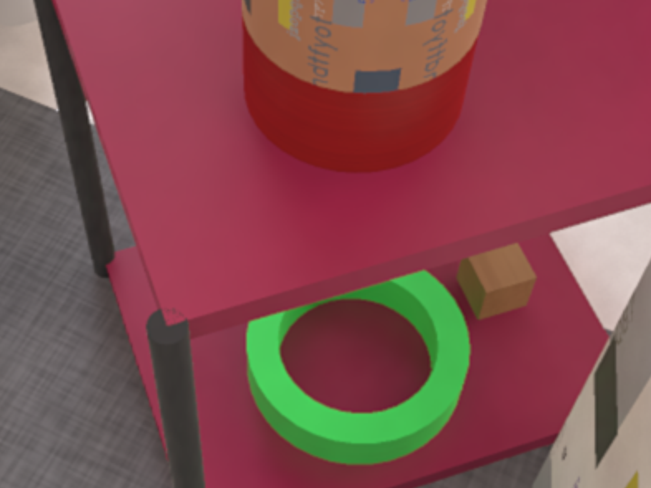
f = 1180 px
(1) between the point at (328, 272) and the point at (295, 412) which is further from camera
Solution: point at (295, 412)
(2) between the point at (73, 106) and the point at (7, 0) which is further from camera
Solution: point at (7, 0)
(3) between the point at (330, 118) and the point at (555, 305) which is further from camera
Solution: point at (555, 305)
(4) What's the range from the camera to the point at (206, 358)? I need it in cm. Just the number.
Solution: 57.8
